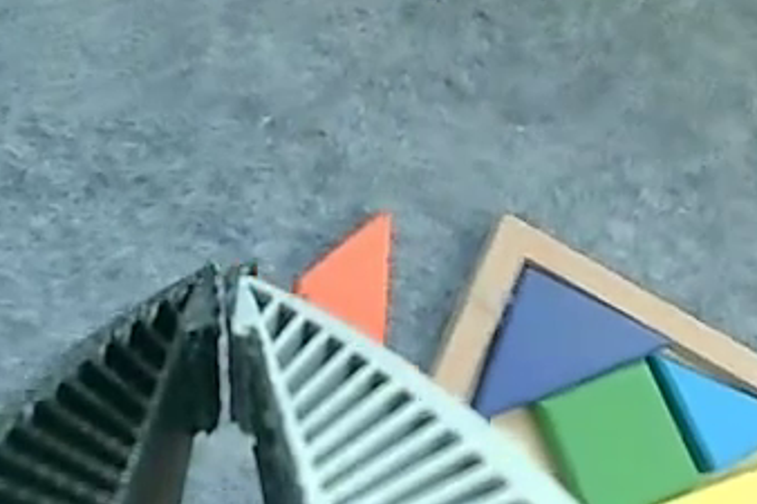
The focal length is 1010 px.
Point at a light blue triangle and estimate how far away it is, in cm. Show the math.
Location: (726, 420)
Edge pixels: (697, 457), (728, 385)
Apparent size = sqrt((728 - 697)**2 + (457 - 385)**2) = 78 px
Actual size ~ 2.2 cm
Depth = focal length * actual size / apparent size = 1010 * 2.2 / 78 = 28.5 cm
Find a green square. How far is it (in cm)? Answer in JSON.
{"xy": [612, 428], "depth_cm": 27.7}
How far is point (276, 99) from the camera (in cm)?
30.1
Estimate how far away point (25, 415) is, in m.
0.10
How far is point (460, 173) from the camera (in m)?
0.30
